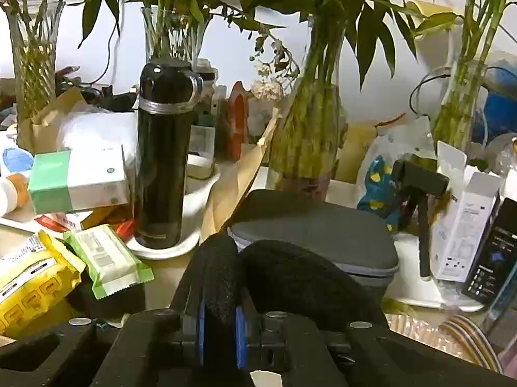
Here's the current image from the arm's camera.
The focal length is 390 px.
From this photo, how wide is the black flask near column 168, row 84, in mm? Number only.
61
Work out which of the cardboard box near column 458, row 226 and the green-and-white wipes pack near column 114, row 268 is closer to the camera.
green-and-white wipes pack
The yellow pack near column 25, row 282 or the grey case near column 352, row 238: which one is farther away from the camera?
grey case
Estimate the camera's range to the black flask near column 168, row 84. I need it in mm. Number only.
402
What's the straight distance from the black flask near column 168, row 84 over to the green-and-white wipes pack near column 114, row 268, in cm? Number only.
20.3
